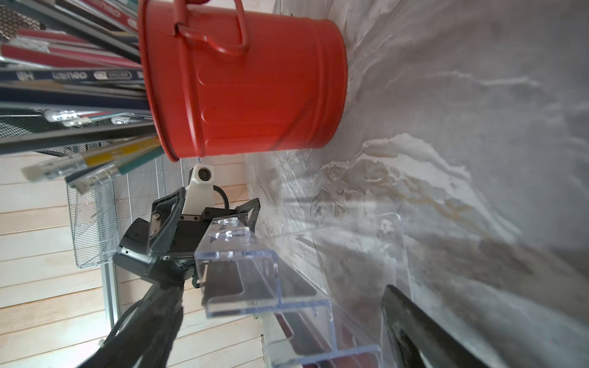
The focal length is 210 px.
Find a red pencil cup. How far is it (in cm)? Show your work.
Pixel: (243, 83)
Edges: (144, 81), (347, 63)
Size in the image = √((347 − 144)² + (81 − 63)²) = 204 px
Real size ≈ 11.5 cm
Distance from the camera = focal length × real size / size in the image = 210 × 11.5 / 204 = 11.8 cm
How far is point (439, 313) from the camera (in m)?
0.090
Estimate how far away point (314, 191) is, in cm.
19.8
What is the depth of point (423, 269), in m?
0.096
